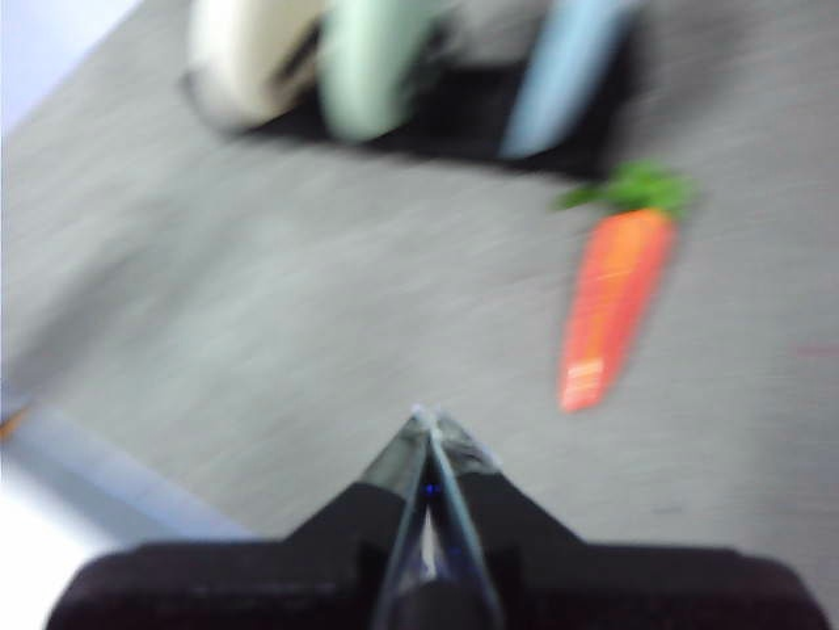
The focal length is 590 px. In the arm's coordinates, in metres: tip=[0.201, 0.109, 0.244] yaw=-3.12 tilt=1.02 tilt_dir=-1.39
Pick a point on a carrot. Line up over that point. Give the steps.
Carrot: pixel (631, 243)
Spot straight below the gripper: (532, 612)
Gap right in the image ≈ 0.087 m
Gap up in the image ≈ 0.204 m
Image right, in the arm's axes = (cos(yaw), sin(yaw)) = (cos(-3.12), sin(-3.12)) = (-1.000, -0.022)
Image up, in the arm's axes = (-sin(yaw), cos(yaw)) = (0.022, -1.000)
Move = gap right × image right + gap up × image up = 0.087 × (-1.000, -0.022) + 0.204 × (0.022, -1.000) = (-0.083, -0.206) m
Goal = tip + move = (0.201, 0.109) + (-0.083, -0.206) = (0.118, -0.097) m
Distance to move = √((-0.083)² + (-0.206)²) = 0.222 m
Lined up already (within 0.02 m)? 0.222 ≥ 0.02, so no
